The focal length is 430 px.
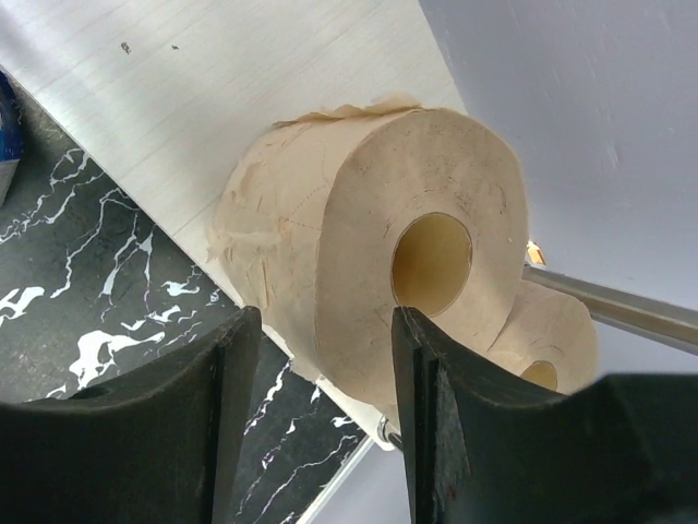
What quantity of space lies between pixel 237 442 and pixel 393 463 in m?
0.347

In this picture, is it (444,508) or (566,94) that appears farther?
(566,94)

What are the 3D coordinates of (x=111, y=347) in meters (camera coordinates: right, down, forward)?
(-0.151, 0.052, 0.271)

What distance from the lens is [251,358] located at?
0.132 m

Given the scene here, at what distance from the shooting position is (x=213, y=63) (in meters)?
0.205

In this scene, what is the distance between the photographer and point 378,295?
0.156 meters

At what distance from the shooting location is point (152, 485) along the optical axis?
2.54 inches

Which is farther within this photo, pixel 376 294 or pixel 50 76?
pixel 50 76

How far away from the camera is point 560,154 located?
34.8 cm

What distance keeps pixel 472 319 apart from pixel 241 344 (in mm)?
106

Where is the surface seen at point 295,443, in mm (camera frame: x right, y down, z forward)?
(-46, 150, 362)

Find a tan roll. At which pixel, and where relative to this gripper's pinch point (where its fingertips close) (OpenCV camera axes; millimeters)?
[371,209], offset (15, -36, -5)

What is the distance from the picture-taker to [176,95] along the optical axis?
0.200 meters

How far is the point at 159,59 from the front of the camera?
7.61 inches

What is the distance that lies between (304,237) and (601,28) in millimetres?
235

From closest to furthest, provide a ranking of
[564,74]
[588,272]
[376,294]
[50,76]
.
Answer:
[376,294]
[50,76]
[564,74]
[588,272]

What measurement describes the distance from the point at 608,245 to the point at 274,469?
1.178 feet

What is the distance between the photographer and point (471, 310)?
0.600 feet
